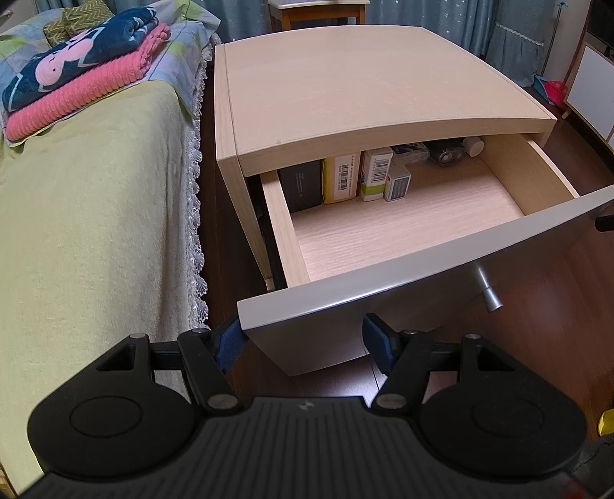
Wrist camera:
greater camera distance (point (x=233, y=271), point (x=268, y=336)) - point (x=233, y=271)
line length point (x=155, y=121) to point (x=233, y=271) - 0.395 m
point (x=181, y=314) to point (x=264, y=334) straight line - 0.356 m
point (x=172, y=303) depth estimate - 0.401 m
